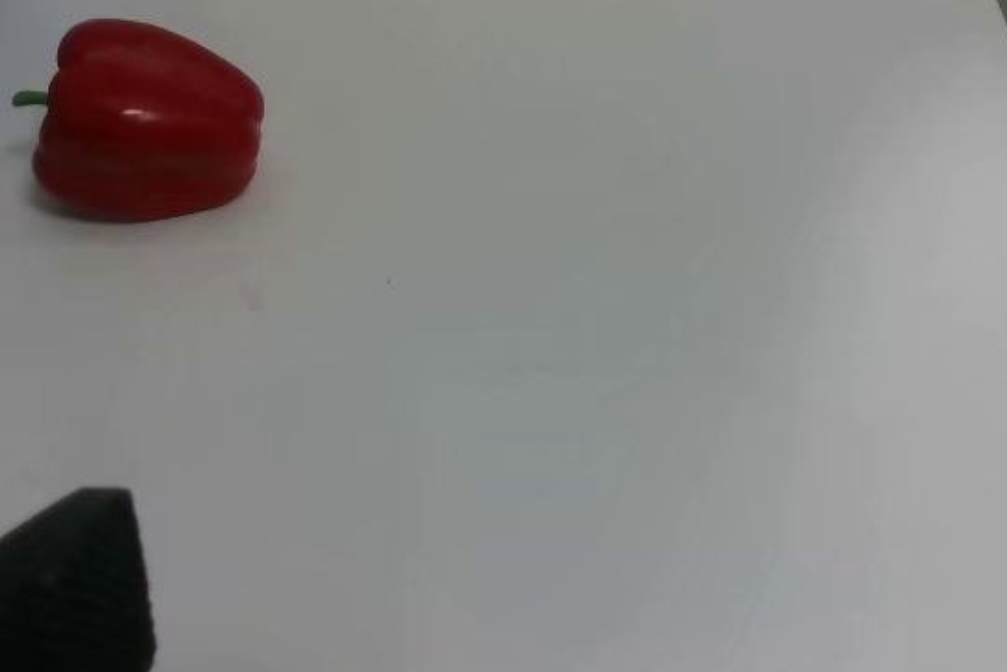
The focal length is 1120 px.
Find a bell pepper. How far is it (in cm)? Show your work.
Position in the image: (151, 127)
Edges: (125, 218), (148, 24)
Size in the image = sqrt((148 - 125)^2 + (218 - 24)^2) = 195 px
Actual size: about 8.2 cm
Depth = focal length * actual size / size in the image = 1120 * 8.2 / 195 = 47.1 cm
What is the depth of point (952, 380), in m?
0.47
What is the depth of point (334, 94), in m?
0.56
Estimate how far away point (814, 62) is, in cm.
59.9
